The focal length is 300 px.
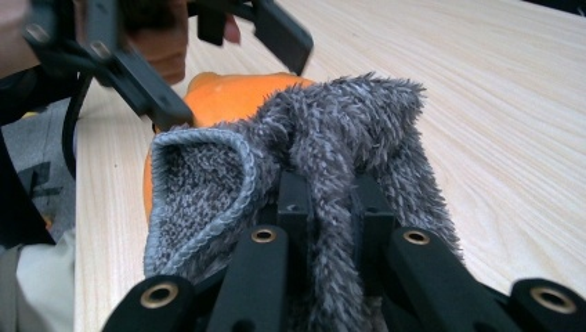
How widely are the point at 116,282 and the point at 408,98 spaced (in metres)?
0.192

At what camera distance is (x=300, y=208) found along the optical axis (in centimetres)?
7.4

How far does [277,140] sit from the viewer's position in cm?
9.4

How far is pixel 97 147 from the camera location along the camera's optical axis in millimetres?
276

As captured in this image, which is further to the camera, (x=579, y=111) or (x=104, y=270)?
(x=579, y=111)

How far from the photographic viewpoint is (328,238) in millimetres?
77

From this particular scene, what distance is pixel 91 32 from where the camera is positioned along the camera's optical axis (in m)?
0.128

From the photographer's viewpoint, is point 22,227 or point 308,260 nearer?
point 308,260

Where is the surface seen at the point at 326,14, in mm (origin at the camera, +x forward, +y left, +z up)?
(461, -53, 233)

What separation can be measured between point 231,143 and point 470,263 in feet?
0.526

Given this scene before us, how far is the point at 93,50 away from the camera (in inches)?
4.99

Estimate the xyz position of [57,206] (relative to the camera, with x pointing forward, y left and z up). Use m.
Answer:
(1.162, 0.917, -0.160)

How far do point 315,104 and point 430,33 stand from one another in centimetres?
36.9

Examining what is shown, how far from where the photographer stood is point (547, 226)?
0.186 meters

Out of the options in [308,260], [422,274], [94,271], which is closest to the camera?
[422,274]

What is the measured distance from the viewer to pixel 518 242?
0.180 metres

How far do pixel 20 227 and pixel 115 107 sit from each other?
0.839 feet

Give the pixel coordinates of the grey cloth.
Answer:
(346,125)
